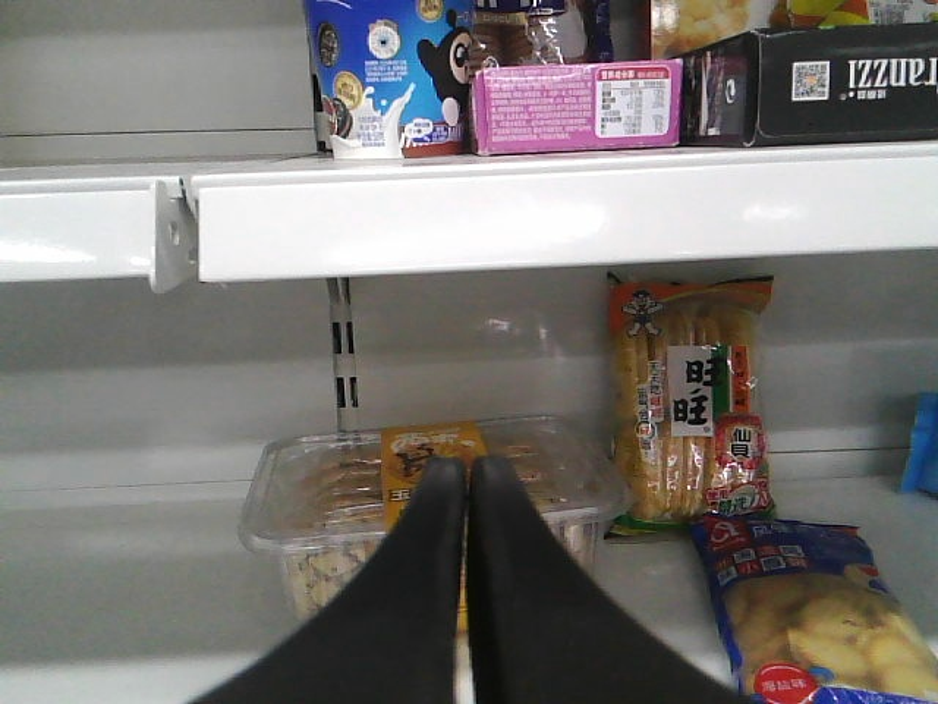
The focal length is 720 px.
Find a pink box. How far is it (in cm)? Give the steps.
Position in the image: (576, 106)
Endpoints: (472, 112), (680, 103)
Apparent size = sqrt((680 - 472)**2 + (112 - 103)**2) = 208 px
True size ~ 8.8 cm
Depth = focal length * true size / apparent size = 720 * 8.8 / 208 = 30.5 cm
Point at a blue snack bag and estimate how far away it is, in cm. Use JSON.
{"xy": [799, 603], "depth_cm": 43.1}
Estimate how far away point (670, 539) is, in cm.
56.6
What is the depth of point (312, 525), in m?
0.44
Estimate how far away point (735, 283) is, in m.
0.59
